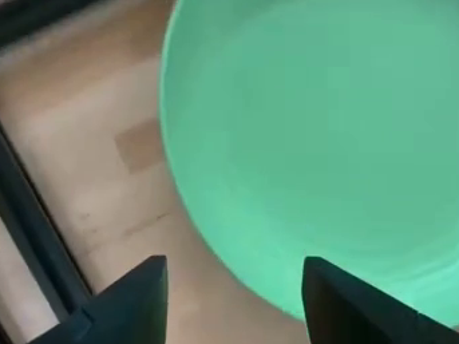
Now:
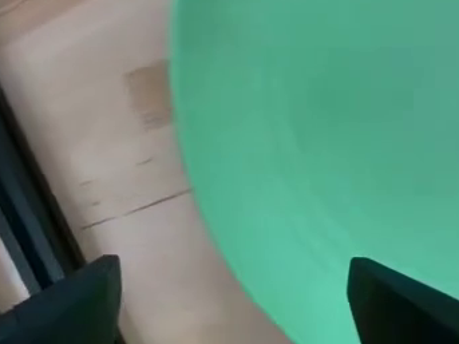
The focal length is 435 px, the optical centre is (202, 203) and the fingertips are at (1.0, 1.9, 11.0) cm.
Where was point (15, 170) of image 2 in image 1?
[36, 210]
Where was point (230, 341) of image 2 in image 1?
[206, 327]
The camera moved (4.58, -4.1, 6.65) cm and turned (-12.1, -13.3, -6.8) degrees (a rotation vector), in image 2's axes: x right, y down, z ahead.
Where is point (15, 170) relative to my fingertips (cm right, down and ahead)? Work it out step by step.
In image 1: (36, 210)
Lens distortion: small
With the camera's turn undone = (36, 210) rotated by (12.1, 13.3, 6.8) degrees = (147, 106)
Parallax in x = 147 − 15 = 132 px
Pixels from centre = 147 − 202 = -55 px
Depth = (focal length × move right − pixels from centre × move ahead) ÷ parallax = (435 × 4.58 − (-55) × 6.65) ÷ 132 = (1992.3 − (-365.75)) ÷ 132 = 2358.05 ÷ 132 = 17.9 cm
Right of the camera = (x − centre x) × depth ÷ focal length = (15 − 202) × 17.9 ÷ 435 = -7.7 cm
Down from the camera = (y − centre y) × depth ÷ focal length = (170 − 203) × 17.9 ÷ 435 = -1.4 cm
Offset = (right, down, depth) − fingertips = (-7.7, -1.4, 17.9) − (1.0, 1.9, 11.0) = (-8.7, -3.3, 6.9) cm
Between the fingers? no
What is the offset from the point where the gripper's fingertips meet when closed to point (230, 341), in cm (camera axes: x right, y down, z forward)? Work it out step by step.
In image 1: (206, 327)
Lens distortion: small
With the camera's turn undone = (206, 327) rotated by (12.1, 13.3, 6.8) degrees = (298, 239)
Parallax in y = 239 − 341 = -102 px
Pixels from centre = 239 − 203 = 36 px
Depth = (focal length × move down − pixels from centre × move ahead) ÷ parallax = (435 × (-4.1) − 36 × 6.65) ÷ (-102) = (-1783.5 − 239.4) ÷ (-102) = -2022.9 ÷ (-102) = 19.8 cm
Right of the camera = (x − centre x) × depth ÷ focal length = (230 − 202) × 19.8 ÷ 435 = 1.3 cm
Down from the camera = (y − centre y) × depth ÷ focal length = (341 − 203) × 19.8 ÷ 435 = 6.3 cm
Offset = (right, down, depth) − fingertips = (1.3, 6.3, 19.8) − (1.0, 1.9, 11.0) = (0.3, 4.4, 8.8) cm
Between the fingers? no
